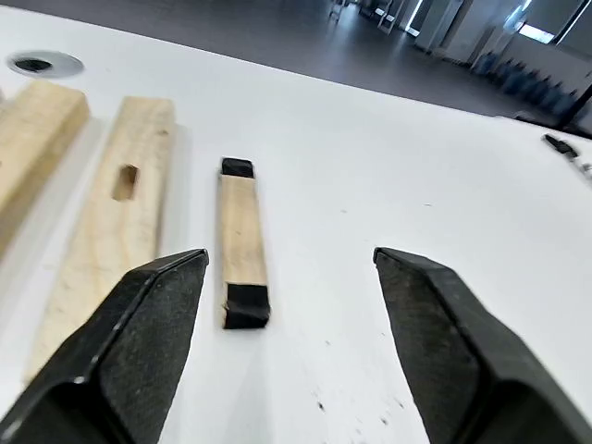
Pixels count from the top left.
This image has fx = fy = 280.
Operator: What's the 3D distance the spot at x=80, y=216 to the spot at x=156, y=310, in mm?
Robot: Around 132 mm.
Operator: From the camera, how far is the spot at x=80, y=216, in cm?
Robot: Around 16.1 cm.
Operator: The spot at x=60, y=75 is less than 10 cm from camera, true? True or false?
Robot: False.
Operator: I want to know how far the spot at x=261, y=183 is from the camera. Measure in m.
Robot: Around 0.247 m.
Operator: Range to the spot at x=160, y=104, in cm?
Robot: Around 25.9 cm.
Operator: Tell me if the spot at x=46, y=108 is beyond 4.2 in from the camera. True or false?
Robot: True.
